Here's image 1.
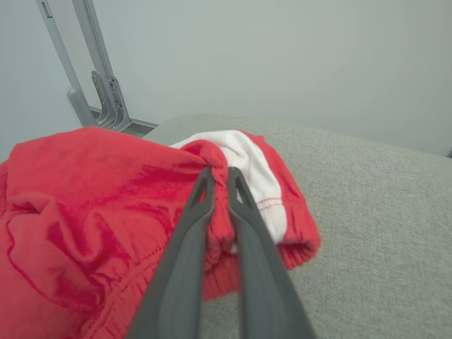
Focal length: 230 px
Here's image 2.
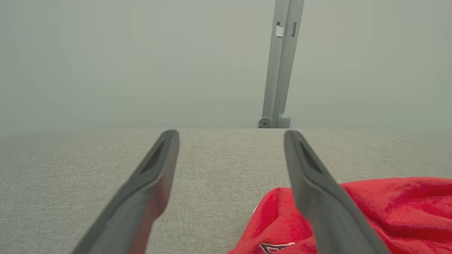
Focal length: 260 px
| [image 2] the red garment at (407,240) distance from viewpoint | 18.6 centimeters. |
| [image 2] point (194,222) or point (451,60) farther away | Point (451,60). |
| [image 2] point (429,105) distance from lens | 81.3 centimeters. |
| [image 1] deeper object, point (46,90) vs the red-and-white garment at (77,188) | Point (46,90). |
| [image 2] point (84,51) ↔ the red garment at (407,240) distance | 71.7 centimeters. |
